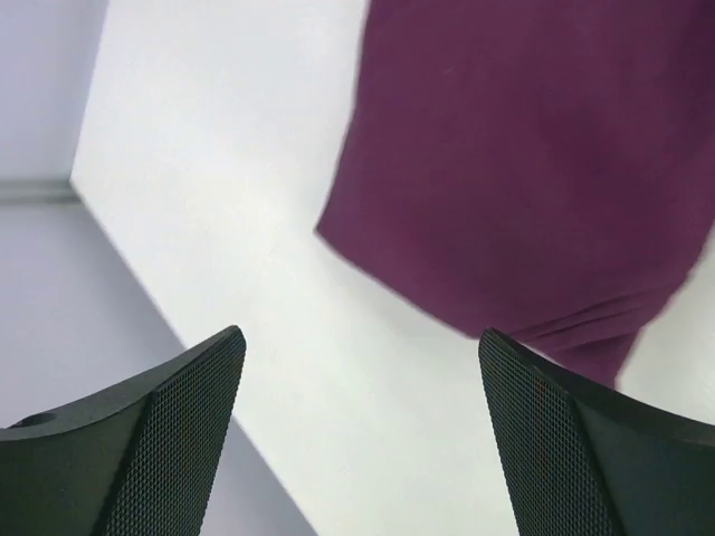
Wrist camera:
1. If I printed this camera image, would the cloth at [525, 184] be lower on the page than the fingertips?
No.
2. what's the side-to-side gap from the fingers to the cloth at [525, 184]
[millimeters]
Right: 85 mm.
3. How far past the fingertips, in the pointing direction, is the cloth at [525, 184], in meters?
0.102 m.
